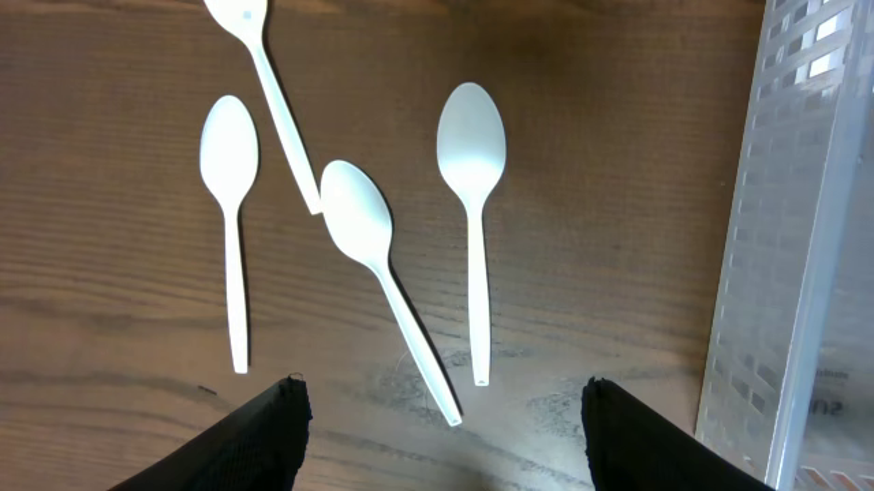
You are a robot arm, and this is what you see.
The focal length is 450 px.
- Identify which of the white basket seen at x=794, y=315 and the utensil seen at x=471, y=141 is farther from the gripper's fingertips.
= utensil
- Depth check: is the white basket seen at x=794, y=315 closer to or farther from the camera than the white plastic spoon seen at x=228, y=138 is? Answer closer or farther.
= closer
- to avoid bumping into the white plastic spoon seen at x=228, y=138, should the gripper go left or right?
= right
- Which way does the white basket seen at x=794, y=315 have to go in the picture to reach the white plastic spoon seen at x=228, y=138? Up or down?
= up
